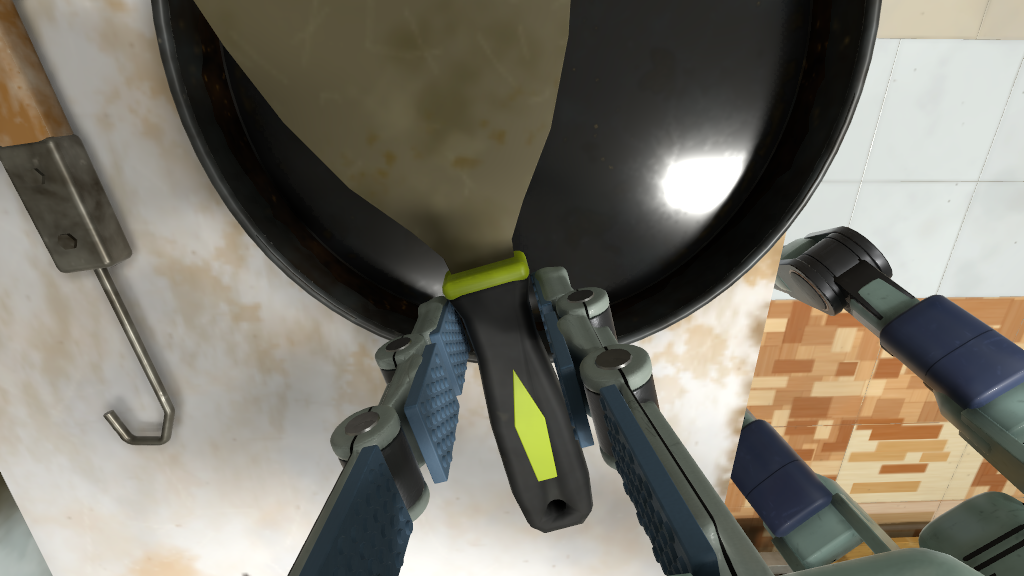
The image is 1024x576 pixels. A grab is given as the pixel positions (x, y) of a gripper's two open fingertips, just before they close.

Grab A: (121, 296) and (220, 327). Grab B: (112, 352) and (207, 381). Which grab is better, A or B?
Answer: B

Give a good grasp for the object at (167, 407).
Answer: [[125, 354], [186, 366]]

